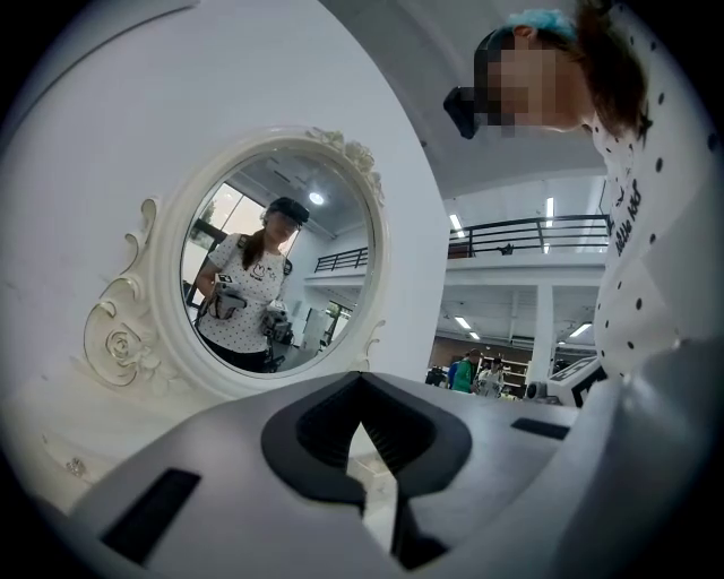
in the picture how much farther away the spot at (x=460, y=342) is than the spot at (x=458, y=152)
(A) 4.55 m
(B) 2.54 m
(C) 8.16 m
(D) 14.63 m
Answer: (B) 2.54 m
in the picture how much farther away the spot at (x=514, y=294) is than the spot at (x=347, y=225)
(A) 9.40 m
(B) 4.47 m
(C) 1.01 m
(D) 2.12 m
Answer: (D) 2.12 m
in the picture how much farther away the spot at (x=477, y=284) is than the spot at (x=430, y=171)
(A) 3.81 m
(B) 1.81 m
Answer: (B) 1.81 m
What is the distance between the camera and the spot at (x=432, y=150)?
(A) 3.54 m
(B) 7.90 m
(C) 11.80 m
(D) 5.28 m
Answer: (A) 3.54 m
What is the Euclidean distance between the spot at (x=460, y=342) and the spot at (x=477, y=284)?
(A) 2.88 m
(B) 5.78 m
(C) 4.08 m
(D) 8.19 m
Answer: (C) 4.08 m
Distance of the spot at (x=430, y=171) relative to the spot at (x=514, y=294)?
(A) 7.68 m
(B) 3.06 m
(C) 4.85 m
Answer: (B) 3.06 m
